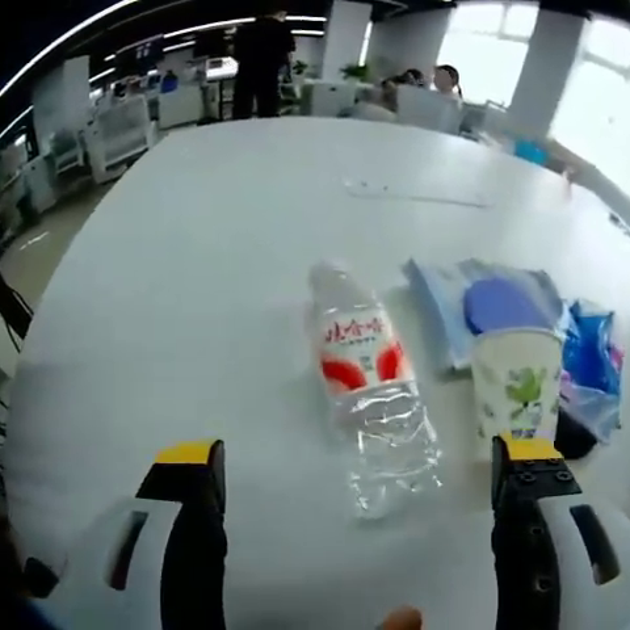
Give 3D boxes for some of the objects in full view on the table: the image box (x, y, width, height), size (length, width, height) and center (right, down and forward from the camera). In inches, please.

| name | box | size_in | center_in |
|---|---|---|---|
| clear plastic bottle | [310, 262, 131, 256] | [6.4, 2.1, 2.3] | [1.0, 1.6, 6.4] |

